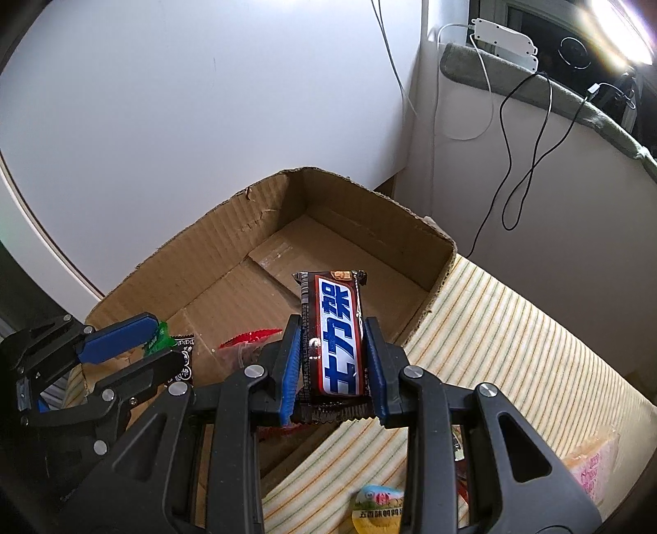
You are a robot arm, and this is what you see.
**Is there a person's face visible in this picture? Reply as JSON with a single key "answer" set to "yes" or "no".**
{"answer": "no"}

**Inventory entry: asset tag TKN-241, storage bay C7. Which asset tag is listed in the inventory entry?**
TKN-241

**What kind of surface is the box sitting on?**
It sits on a cream surface with thin coloured stripes.

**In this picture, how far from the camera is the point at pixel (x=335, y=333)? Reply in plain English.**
The camera is separated from the point at pixel (x=335, y=333) by 103 millimetres.

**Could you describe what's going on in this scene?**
Black gripper jaws with blue pads are holding a dark-wrapped snack over an open cardboard box. A few other colourful wrapped items are in the box and on the striped surface around it. Behind them are white surfaces, some loose cables and a bright lamp.

